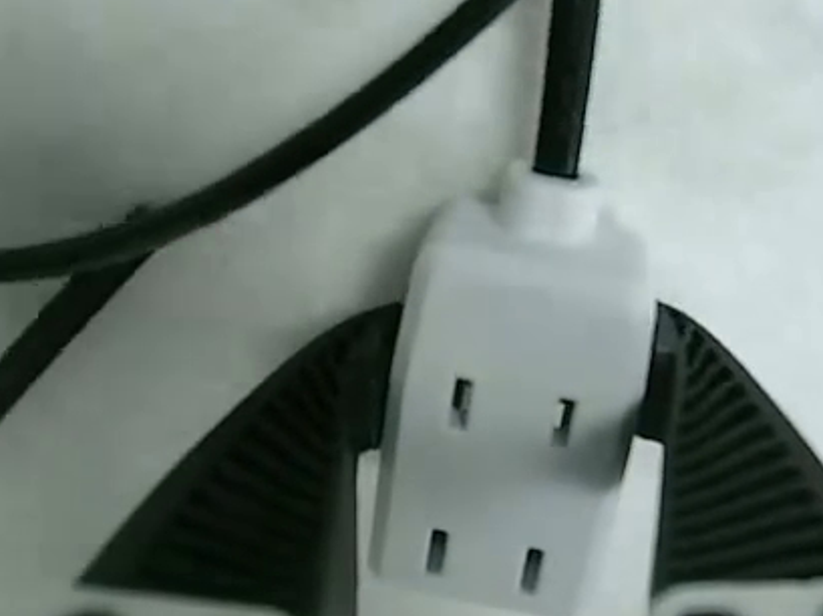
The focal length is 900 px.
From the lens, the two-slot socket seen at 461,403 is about 0.13 m away.
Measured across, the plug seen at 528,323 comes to 0.03 m.
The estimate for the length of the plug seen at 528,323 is 0.06 m.
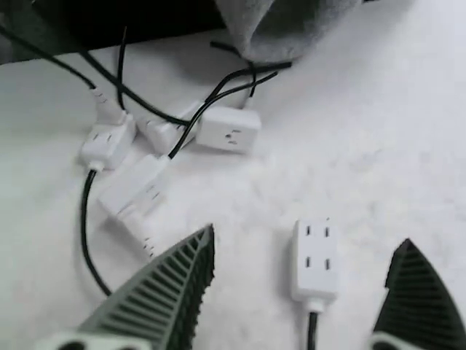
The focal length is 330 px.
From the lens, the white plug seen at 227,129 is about 0.26 m away.
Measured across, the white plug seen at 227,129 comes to 0.05 m.
